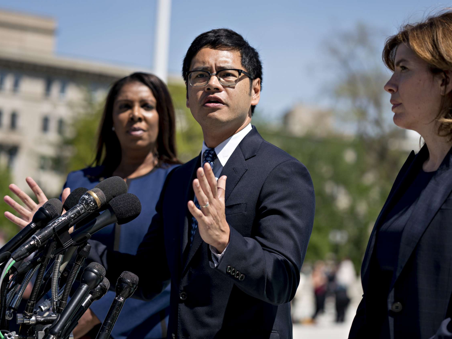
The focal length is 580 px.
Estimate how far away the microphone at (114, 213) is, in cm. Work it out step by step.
Edge pixels: (71, 234), (140, 201)
Physical span across the view ≈ 32.3 cm
Apparent span = √((140 − 71)² + (234 − 201)²) = 76 px
Distance from the camera = focal length × physical span / apparent span = 580 × 32.3 / 76 = 246.5 cm
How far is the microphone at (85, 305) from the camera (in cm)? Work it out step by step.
Edge pixels: (108, 280), (63, 334)
Physical span across the view ≈ 27.7 cm
Apparent span = √((108 − 63)² + (334 − 280)²) = 70 px
Distance from the camera = focal length × physical span / apparent span = 580 × 27.7 / 70 = 229.5 cm
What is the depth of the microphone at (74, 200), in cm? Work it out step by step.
Edge pixels: (84, 187), (65, 210)
Physical span across the view ≈ 13.2 cm
Apparent span = √((84 − 65)² + (210 − 187)²) = 30 px
Distance from the camera = focal length × physical span / apparent span = 580 × 13.2 / 30 = 255.2 cm
